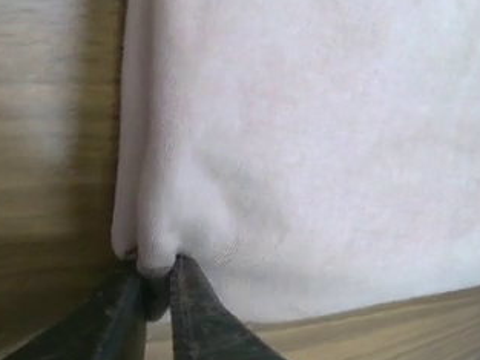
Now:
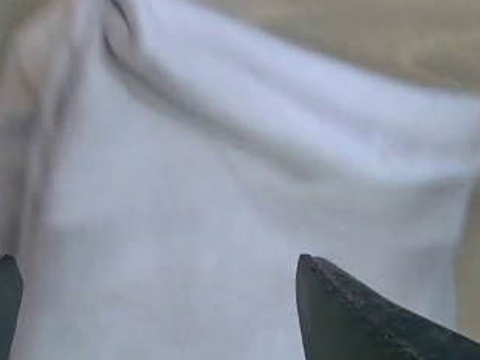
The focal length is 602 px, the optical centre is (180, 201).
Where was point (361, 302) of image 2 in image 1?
on the gripper
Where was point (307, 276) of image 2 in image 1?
on the gripper
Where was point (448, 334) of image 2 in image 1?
on the gripper
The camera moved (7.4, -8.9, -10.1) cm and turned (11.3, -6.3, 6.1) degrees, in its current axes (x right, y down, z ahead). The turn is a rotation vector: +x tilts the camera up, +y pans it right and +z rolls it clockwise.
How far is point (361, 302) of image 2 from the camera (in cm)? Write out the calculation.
Same point in image 1: it moves with the camera, so can't triangulate
Depth ≈ 10.8 cm
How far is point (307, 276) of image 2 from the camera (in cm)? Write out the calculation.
Same point in image 1: it moves with the camera, so can't triangulate
Depth ≈ 14.1 cm
